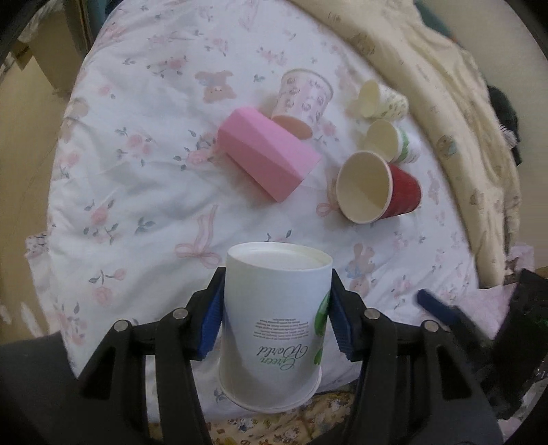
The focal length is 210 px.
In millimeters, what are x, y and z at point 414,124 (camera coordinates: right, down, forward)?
(298, -205, 346)

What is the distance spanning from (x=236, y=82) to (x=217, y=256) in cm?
22.3

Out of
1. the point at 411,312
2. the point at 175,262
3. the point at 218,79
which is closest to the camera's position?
the point at 175,262

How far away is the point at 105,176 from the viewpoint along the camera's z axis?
6.48 inches

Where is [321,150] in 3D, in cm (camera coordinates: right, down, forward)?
(6.1, -9.3, 26.7)

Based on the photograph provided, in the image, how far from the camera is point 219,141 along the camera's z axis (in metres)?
0.202

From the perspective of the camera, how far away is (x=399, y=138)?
0.241 metres

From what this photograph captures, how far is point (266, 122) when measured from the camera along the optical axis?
0.188 m

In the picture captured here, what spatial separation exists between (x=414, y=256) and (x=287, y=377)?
0.318 m

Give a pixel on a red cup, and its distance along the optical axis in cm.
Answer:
(380,188), 21.2 cm

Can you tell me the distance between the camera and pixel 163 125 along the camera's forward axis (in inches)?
7.75

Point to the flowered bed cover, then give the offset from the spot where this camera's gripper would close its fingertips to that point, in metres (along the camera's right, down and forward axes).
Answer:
[137,192], offset (-0.140, -0.063, 0.050)

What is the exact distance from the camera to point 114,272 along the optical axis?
0.513ft

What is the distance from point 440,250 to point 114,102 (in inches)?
22.89

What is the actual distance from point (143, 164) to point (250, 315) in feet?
0.624

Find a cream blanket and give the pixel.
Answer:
(445, 86)

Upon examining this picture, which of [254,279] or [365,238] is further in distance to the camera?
[365,238]

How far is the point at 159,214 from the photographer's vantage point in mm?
188

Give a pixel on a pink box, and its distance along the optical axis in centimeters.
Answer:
(267, 154), 18.3 centimeters

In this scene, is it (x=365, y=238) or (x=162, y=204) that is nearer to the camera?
(x=162, y=204)

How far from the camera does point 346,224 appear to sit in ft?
0.862

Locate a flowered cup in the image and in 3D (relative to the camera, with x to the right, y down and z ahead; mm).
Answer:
[303,99], at (31, -131, 202)

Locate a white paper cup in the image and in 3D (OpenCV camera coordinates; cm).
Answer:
(274,329), at (0.0, 4.7, 8.2)
